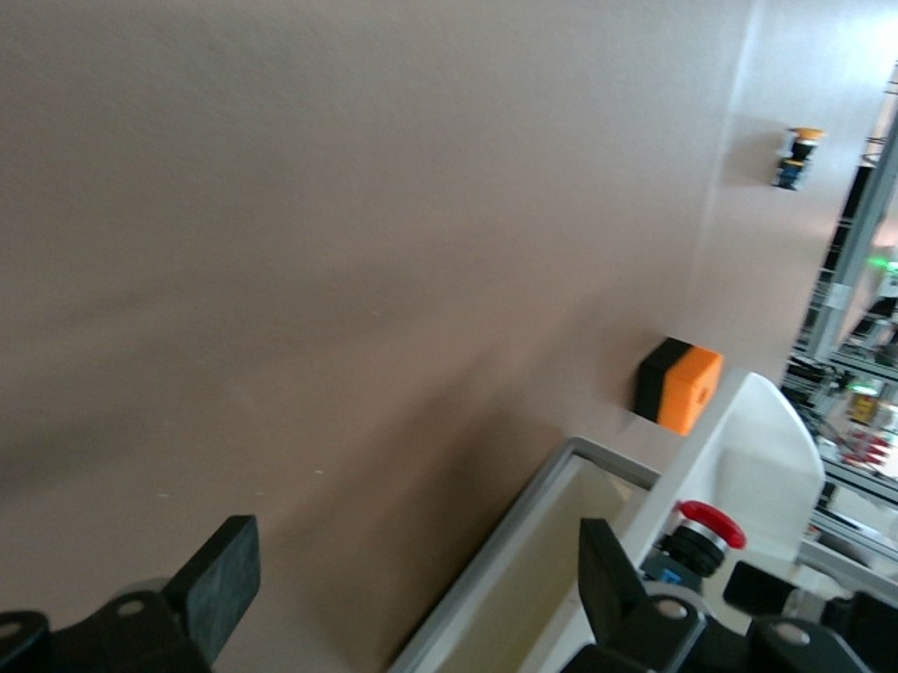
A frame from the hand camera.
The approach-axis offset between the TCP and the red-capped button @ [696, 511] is fourteen centimetres.
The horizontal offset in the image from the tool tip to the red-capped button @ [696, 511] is fifteen centimetres to the right.
